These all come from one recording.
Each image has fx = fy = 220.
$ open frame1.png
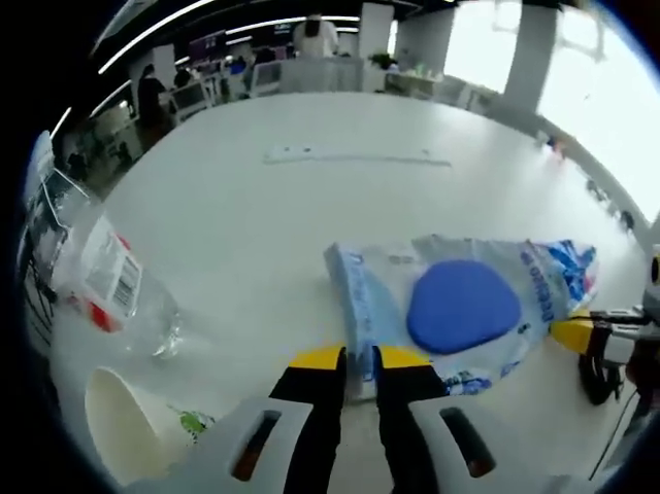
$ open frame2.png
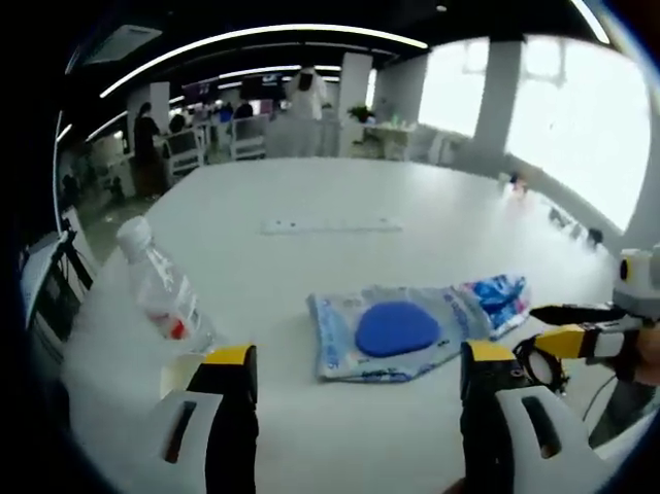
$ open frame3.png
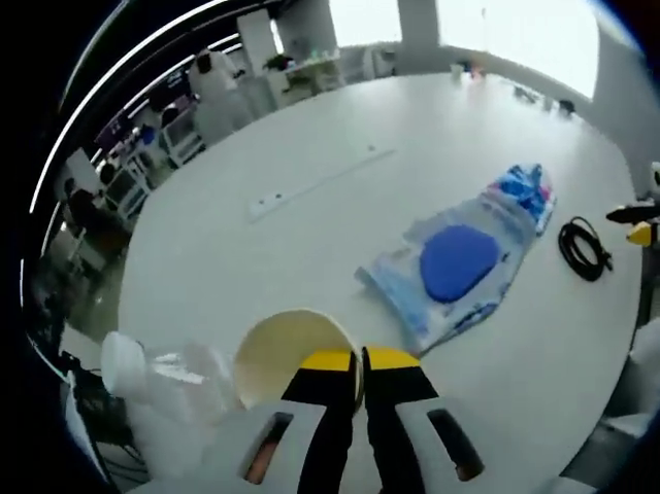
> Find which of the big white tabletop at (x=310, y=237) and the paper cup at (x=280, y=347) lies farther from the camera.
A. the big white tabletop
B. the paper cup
A
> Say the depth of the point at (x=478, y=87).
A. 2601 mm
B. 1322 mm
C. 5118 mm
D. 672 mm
D
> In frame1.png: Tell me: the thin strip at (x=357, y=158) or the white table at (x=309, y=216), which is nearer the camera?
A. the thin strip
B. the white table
B
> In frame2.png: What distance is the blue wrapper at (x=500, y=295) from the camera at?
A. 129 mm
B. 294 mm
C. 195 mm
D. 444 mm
B
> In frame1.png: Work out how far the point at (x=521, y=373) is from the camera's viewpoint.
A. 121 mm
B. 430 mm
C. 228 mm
A
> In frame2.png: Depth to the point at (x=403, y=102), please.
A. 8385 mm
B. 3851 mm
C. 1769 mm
B
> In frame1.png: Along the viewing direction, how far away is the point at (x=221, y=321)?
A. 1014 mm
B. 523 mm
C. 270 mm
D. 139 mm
D
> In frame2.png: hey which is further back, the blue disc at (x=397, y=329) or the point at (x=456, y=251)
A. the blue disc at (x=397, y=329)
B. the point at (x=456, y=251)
B
